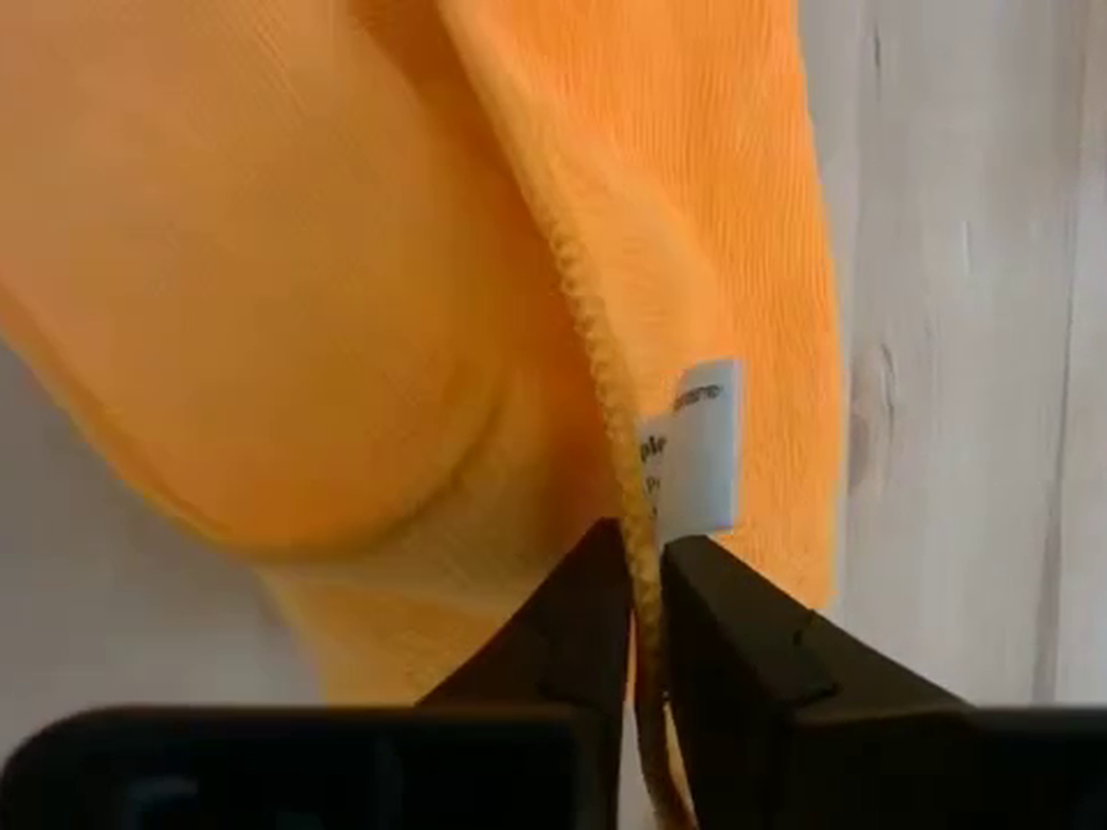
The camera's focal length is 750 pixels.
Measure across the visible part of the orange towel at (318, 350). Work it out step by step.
Actual size ≈ 16.0 cm
Endpoints: (19, 350), (836, 350)
Apparent size = 836 - 19 = 817 px
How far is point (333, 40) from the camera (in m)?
0.122
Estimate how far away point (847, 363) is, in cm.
18.8
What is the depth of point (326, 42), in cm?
12.1
